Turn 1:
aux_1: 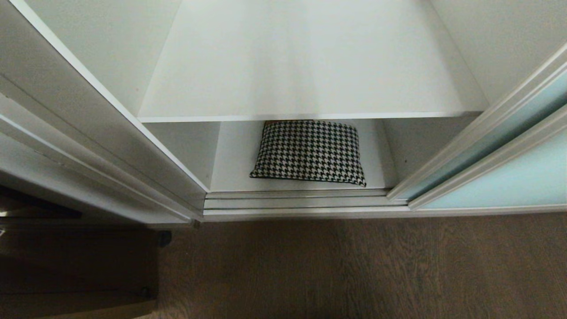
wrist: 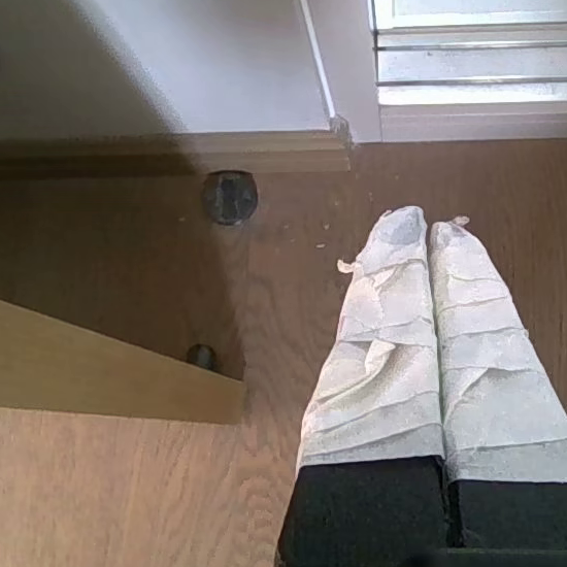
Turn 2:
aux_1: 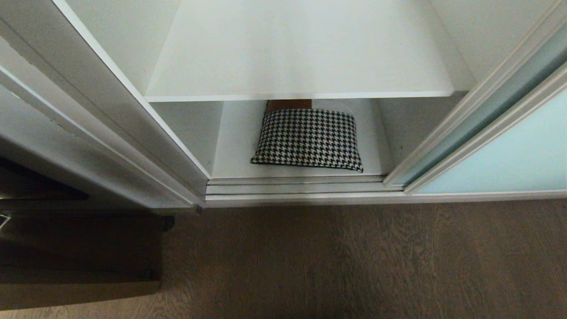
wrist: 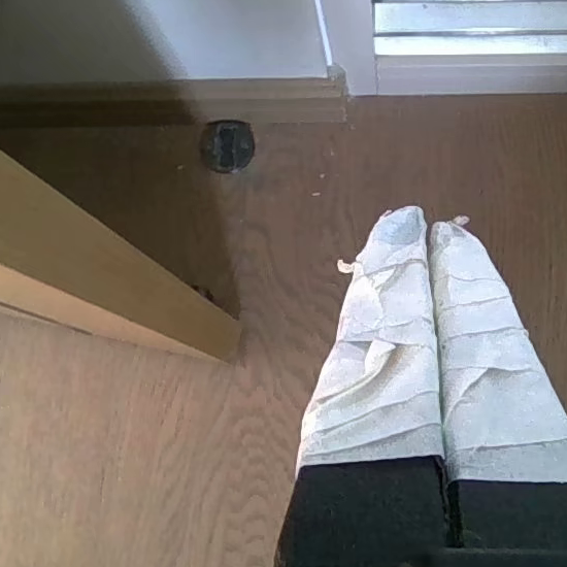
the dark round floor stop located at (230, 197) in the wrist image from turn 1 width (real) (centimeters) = 6.3
